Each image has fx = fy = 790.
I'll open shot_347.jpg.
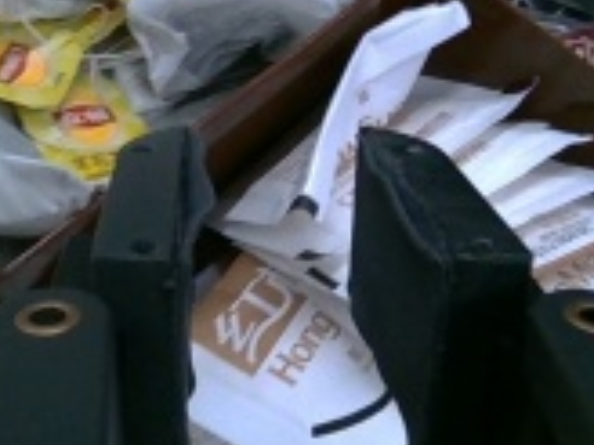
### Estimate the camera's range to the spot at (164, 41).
16.1 centimeters from the camera.

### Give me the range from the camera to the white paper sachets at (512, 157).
Depth: 16.9 centimeters.

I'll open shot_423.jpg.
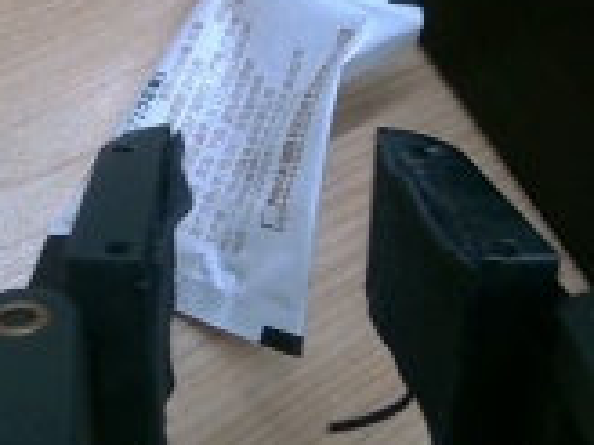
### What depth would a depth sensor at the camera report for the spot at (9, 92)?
13.1 centimeters, roughly.

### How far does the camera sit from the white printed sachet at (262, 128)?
It's about 13.2 centimeters away.

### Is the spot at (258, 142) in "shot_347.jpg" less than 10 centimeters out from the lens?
nope

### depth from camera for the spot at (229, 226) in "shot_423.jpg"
12.9 centimeters, roughly.

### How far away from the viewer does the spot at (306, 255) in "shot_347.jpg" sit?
Around 15.7 centimeters.

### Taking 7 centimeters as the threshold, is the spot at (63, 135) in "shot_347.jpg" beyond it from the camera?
yep

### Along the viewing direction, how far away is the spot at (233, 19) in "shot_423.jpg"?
It's roughly 14.0 centimeters from the lens.

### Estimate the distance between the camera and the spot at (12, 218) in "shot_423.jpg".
Close to 12.5 centimeters.

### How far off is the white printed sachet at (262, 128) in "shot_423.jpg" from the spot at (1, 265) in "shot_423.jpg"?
It's about 4.8 centimeters.

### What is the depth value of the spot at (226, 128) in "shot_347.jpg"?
About 15.7 centimeters.

